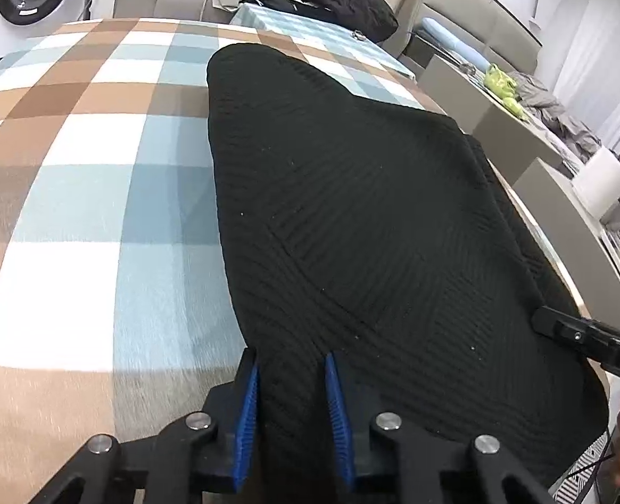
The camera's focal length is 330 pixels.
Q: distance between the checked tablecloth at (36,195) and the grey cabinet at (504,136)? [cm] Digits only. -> 105.9
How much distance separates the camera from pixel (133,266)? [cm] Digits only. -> 14.7
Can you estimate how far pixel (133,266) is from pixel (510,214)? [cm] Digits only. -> 33.2
